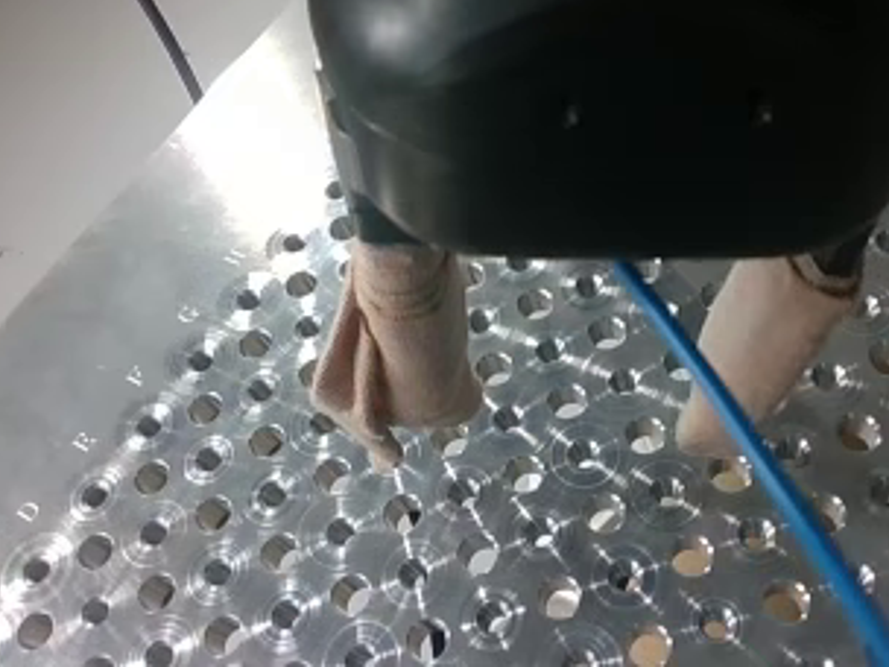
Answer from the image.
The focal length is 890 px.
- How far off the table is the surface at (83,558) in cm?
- It's 0.0 centimeters up.
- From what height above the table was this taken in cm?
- The camera is at 18.4 centimeters.
